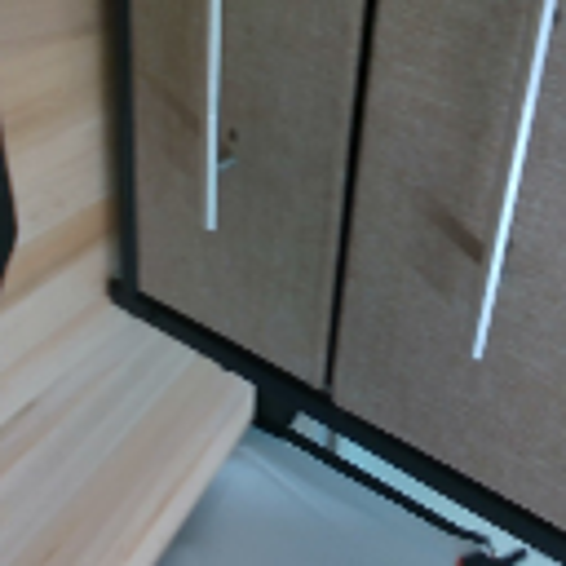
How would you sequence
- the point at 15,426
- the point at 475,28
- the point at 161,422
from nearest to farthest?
the point at 475,28 → the point at 15,426 → the point at 161,422

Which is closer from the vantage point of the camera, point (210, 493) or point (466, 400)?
point (466, 400)

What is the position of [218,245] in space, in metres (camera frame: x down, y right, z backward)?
(-0.023, -0.055, -0.463)

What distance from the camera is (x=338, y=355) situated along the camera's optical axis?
1.434 feet

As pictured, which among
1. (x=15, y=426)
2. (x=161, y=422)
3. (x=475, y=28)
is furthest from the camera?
(x=161, y=422)

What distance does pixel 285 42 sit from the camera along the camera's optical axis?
1.272ft

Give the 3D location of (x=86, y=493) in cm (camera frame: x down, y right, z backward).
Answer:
(16.3, -20.4, -56.8)

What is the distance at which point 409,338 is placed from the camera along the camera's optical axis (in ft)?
1.322

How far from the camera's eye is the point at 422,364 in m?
0.404

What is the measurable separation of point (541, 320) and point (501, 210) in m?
0.064

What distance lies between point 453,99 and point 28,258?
340 millimetres

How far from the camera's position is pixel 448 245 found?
0.371 metres

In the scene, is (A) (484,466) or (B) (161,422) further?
(B) (161,422)

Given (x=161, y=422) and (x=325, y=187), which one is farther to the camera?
(x=161, y=422)

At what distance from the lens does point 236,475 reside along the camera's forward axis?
846 mm

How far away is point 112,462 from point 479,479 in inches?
15.11

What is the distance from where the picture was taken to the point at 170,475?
70.9 centimetres

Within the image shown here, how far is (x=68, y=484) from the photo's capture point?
542mm

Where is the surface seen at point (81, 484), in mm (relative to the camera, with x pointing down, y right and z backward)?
(154, -205, -559)

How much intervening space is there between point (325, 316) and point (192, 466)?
39.8 centimetres

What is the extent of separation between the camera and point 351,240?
1.327 feet

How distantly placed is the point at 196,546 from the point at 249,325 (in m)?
0.391

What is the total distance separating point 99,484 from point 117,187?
0.239 m
